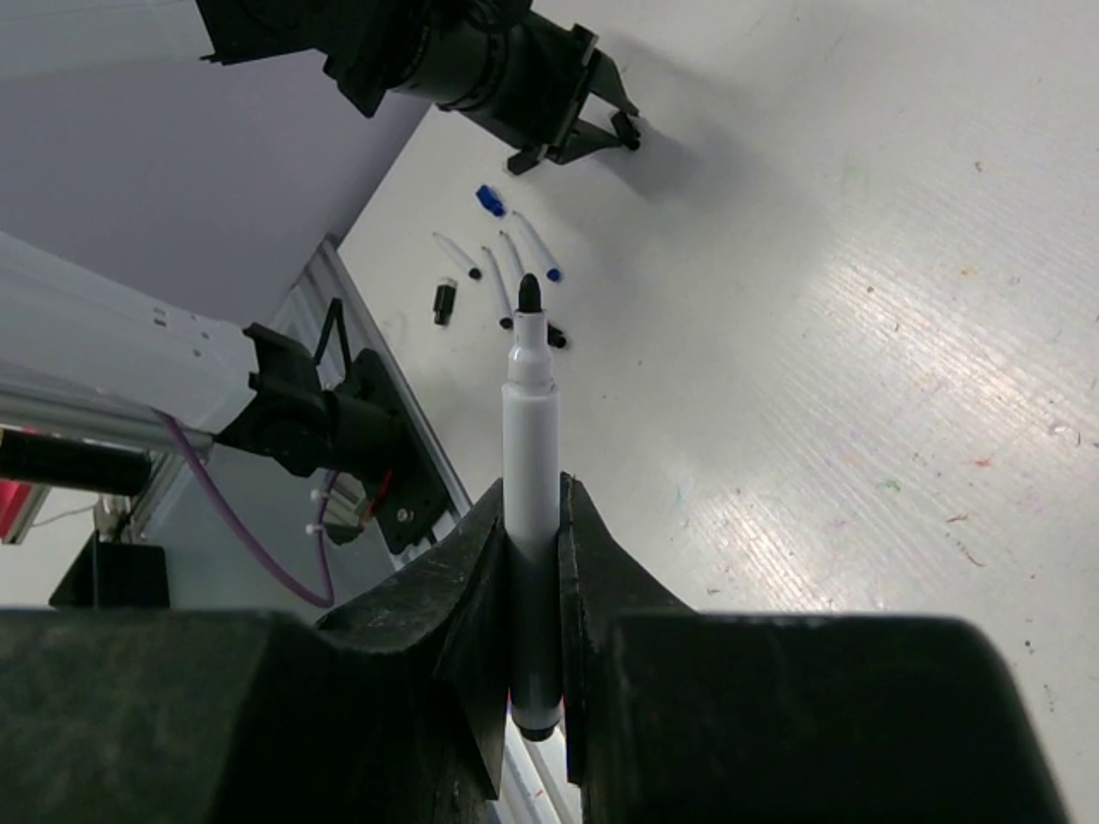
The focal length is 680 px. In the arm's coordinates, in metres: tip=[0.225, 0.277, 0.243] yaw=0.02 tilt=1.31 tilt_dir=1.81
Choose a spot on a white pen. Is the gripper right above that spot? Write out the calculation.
White pen: at (533, 407)
Going straight down, the gripper lands at: (871, 578)
Gap right in the image ≈ 0.031 m (measured parallel to the ground, though from here the point appears left of the landing spot)
Gap up in the image ≈ 0.002 m
Image right, in the arm's axes = (cos(yaw), sin(yaw)) = (cos(0.02), sin(0.02)) = (1.000, 0.020)
Image up, in the arm's axes = (-sin(yaw), cos(yaw)) = (-0.020, 1.000)
Move = gap right * image right + gap up * image up = 0.031 * (1.000, 0.020) + 0.002 * (-0.020, 1.000) = (0.031, 0.003) m
Goal = tip + move = (0.225, 0.277) + (0.031, 0.003) = (0.256, 0.280) m
Distance to move = sqrt(0.031^2 + 0.003^2) = 0.031 m
Lined up (within 0.02 m)? 0.031 >= 0.02, so no
